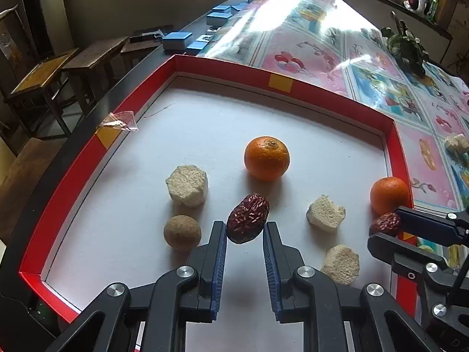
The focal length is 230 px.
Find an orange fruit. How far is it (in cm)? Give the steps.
Pixel: (265, 154)
Edge pixels: (244, 158), (289, 158)
Span in the image = 289 - 244 = 45 px
Physical span: about 3.2 cm
Distance = focal length * physical span / span in the image = 230 * 3.2 / 45 = 16.4 cm
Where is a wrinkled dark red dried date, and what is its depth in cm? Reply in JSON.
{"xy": [247, 220], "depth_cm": 11.5}
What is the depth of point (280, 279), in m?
0.075
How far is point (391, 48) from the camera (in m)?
0.411
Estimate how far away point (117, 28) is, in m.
1.169
